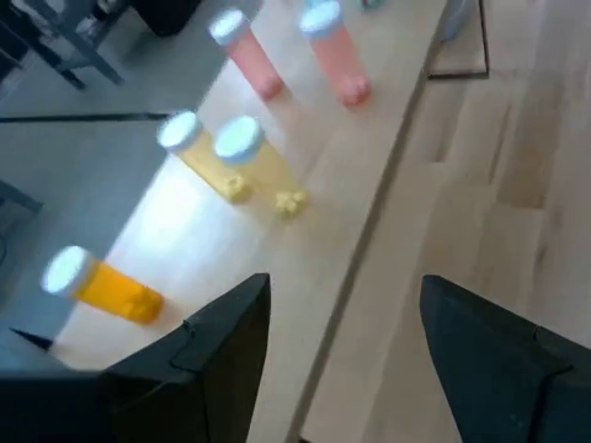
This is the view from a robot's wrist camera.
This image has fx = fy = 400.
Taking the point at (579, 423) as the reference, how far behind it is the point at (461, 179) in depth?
About 31.0 centimetres.
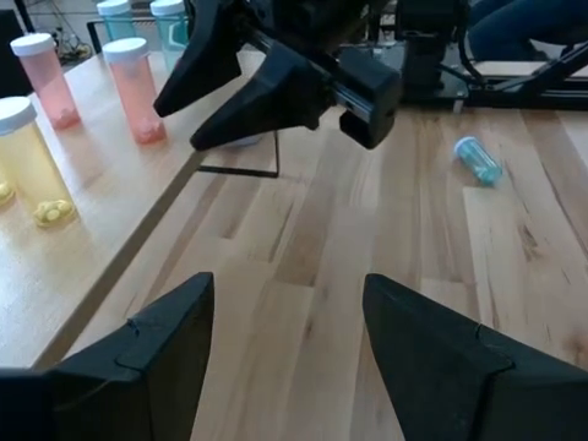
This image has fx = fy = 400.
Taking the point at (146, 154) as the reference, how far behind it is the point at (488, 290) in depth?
About 9.2 centimetres.
